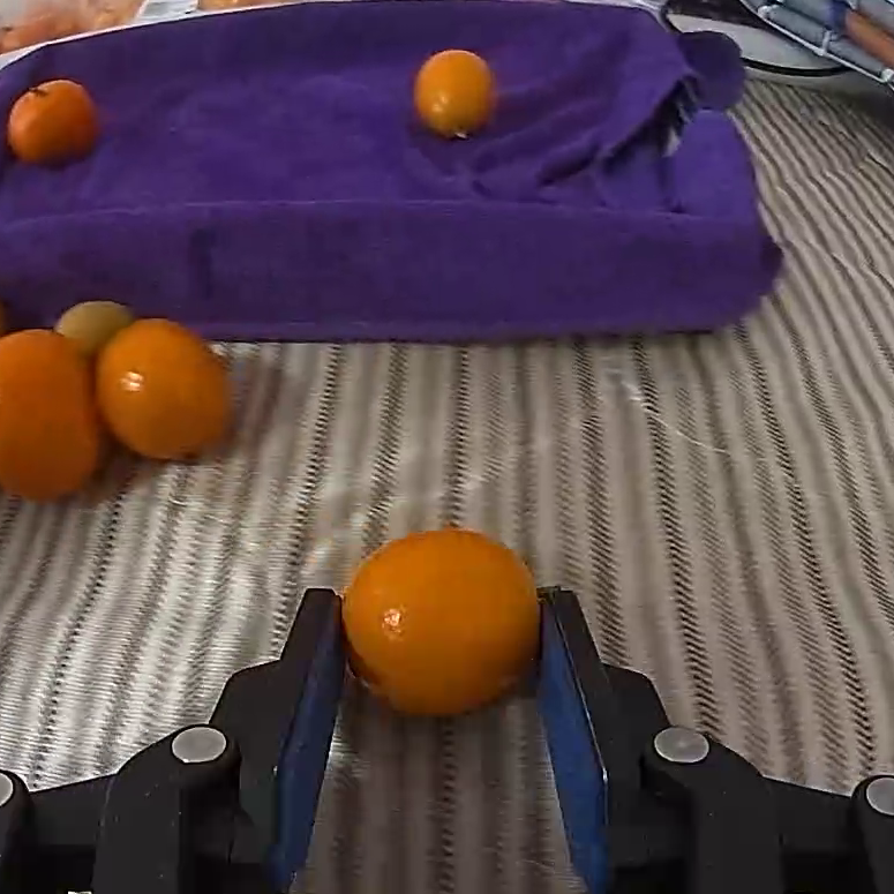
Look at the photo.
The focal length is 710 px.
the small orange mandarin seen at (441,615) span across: 0.030 m
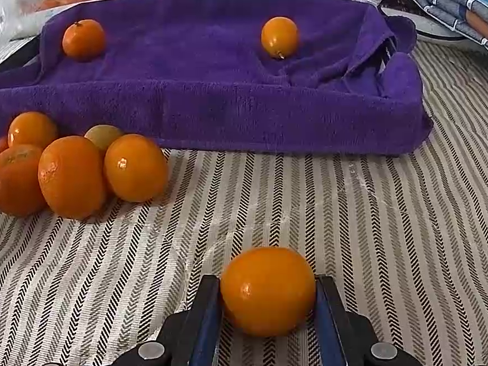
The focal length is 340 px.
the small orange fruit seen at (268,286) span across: 0.030 m
